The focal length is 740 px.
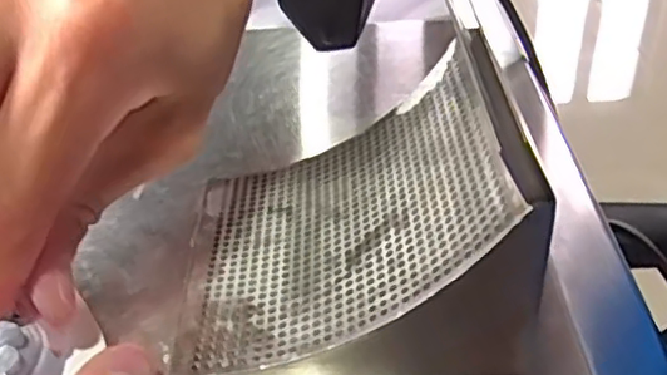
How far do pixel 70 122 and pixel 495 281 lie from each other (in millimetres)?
105

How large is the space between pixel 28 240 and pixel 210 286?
0.205 feet

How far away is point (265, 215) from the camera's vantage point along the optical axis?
25.2cm

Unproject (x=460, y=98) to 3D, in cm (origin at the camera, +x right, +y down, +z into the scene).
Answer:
(3.9, -2.6, 22.4)

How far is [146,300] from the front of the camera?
0.234 metres

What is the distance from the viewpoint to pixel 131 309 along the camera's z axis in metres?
0.231

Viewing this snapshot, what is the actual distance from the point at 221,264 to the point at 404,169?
64mm

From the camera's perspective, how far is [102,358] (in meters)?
0.191

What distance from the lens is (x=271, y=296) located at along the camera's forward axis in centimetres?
21.7

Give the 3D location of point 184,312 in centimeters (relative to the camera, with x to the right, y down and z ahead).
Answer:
(-4.3, 3.7, 21.9)

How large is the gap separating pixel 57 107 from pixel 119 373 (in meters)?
0.068

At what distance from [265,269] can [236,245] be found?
0.058 feet

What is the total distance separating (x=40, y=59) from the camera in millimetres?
167

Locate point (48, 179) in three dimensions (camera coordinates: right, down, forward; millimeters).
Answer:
(-65, -1, 174)

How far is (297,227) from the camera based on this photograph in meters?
0.240

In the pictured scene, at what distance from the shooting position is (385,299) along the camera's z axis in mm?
193

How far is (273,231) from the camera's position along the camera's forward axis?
24.3 centimetres
